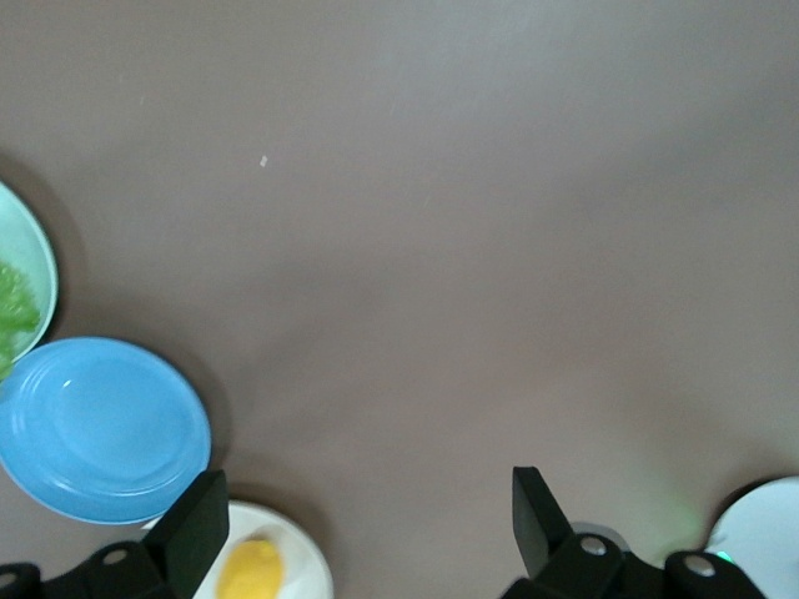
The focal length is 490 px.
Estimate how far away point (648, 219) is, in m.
0.442
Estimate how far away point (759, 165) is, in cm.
43.1
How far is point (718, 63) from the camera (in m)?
0.406
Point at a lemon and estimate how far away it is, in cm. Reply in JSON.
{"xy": [251, 568], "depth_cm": 48.3}
